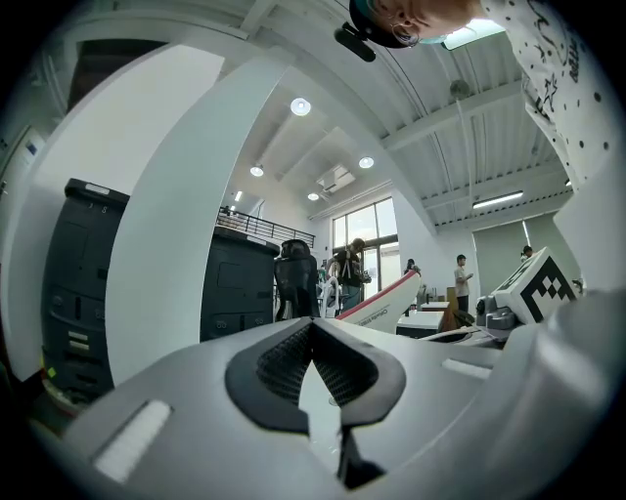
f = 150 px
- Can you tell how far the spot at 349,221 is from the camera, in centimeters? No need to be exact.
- It's about 660 cm away.
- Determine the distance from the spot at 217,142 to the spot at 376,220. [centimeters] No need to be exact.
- It's about 602 cm.
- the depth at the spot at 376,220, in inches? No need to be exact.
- Roughly 220 in from the viewpoint.
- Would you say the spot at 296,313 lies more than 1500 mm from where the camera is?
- No.
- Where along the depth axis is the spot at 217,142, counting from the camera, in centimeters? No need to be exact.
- I'd estimate 30 cm.
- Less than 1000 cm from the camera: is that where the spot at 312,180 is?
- Yes.
